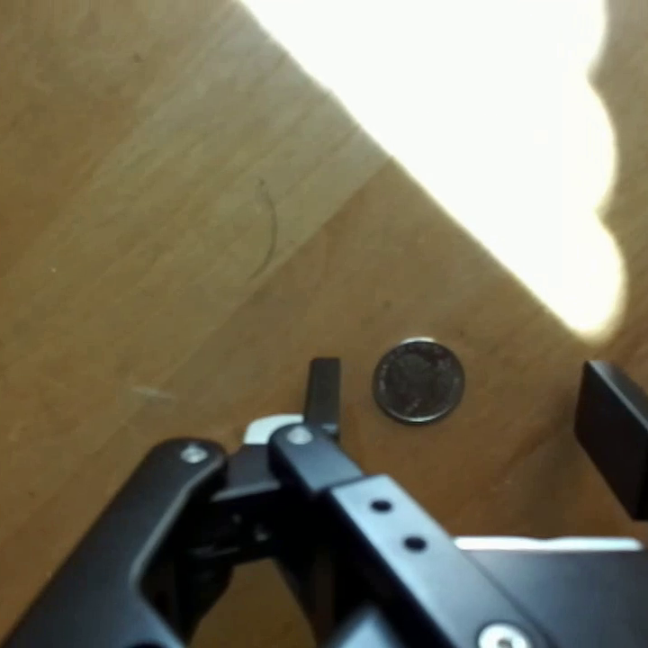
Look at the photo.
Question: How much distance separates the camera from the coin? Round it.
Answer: 18 cm.

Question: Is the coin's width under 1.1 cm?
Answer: No.

